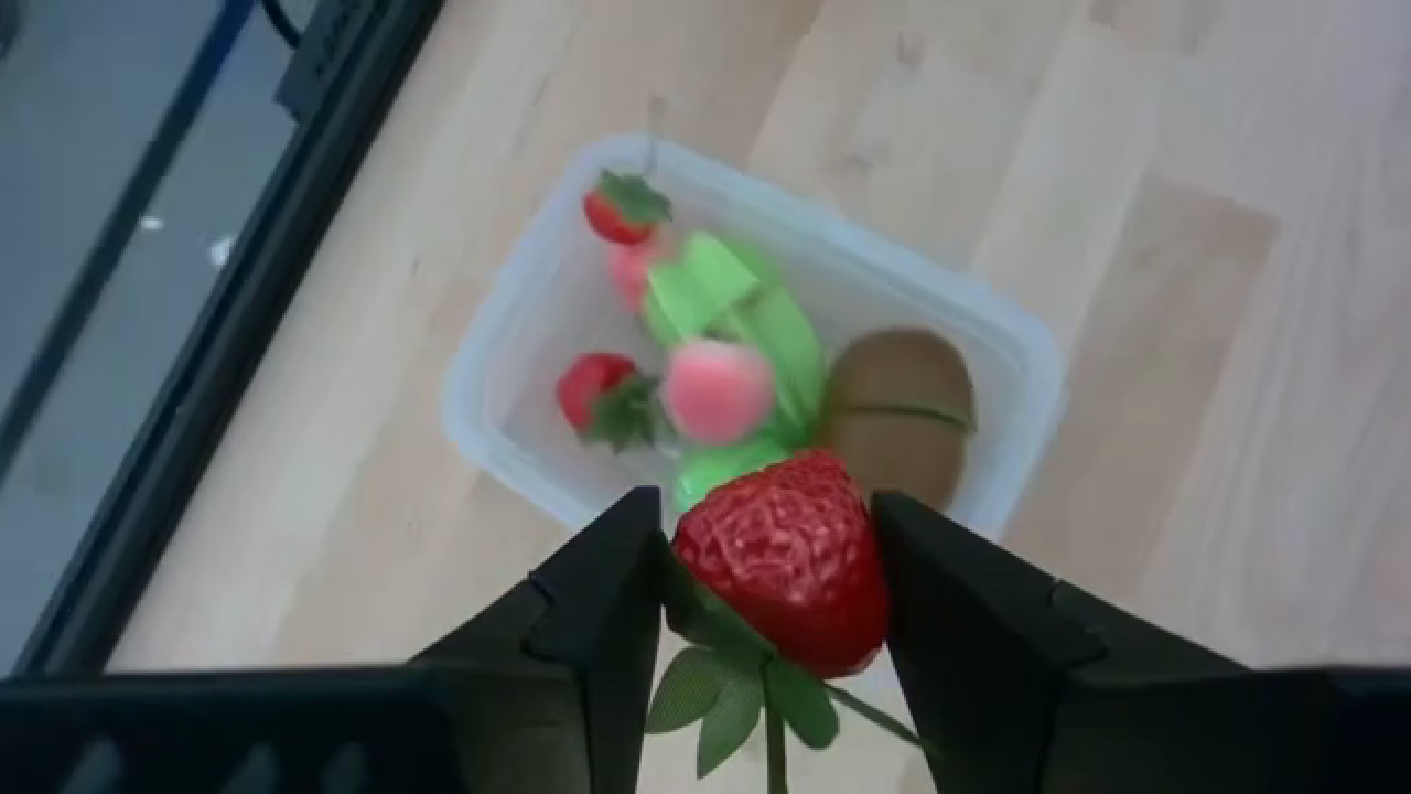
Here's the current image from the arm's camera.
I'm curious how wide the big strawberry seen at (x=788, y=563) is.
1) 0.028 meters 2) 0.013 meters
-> 1
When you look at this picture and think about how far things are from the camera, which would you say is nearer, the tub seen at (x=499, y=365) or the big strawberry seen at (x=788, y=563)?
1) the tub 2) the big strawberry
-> 2
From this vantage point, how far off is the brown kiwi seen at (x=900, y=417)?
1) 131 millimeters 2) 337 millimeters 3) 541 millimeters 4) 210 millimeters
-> 4
